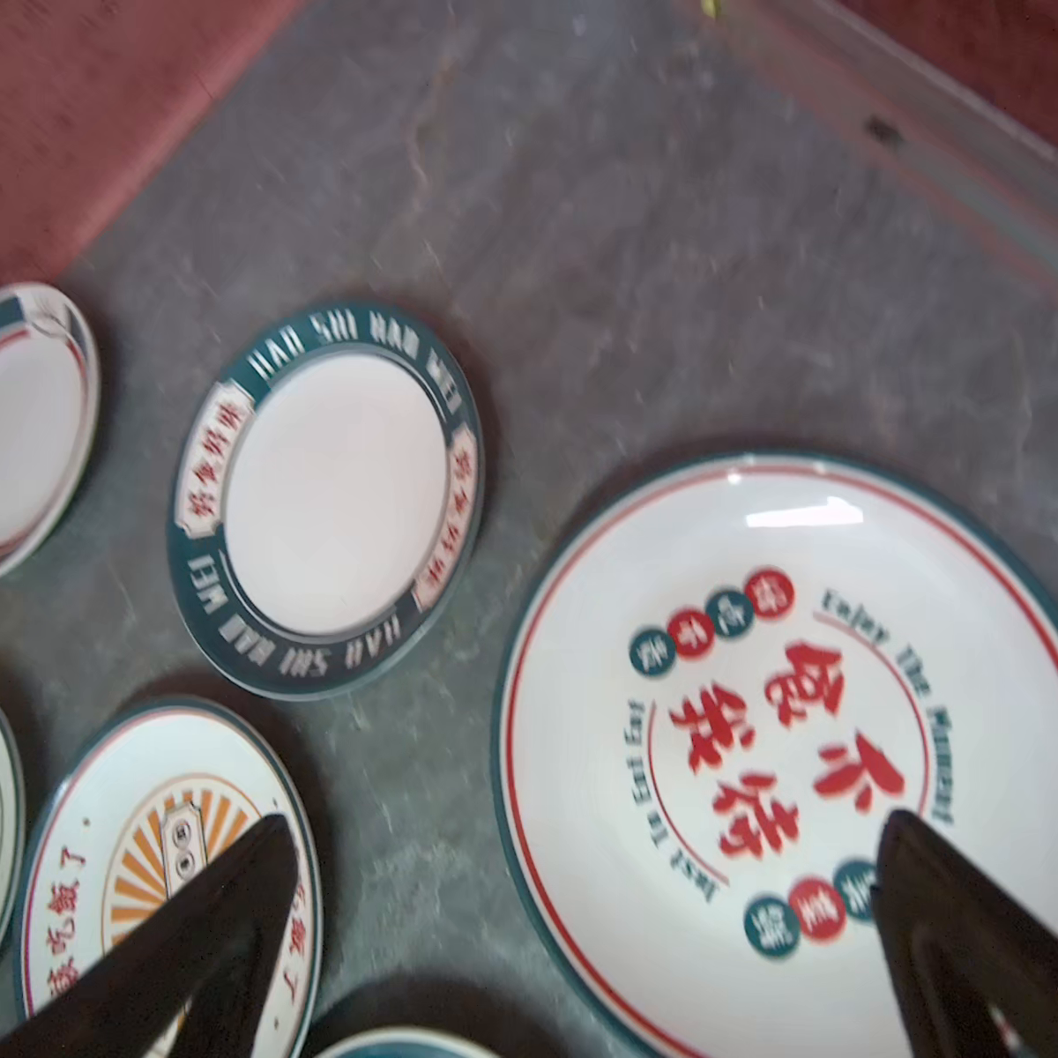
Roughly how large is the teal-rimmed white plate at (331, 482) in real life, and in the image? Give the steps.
Actual size ≈ 18.1 cm
Edge pixels: (250, 689), (401, 311)
Size in pixels = √((401 − 250)² + (689 − 311)²) = 407 px
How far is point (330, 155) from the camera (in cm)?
34.8
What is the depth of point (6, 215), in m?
0.393
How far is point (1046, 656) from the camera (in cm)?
18.5
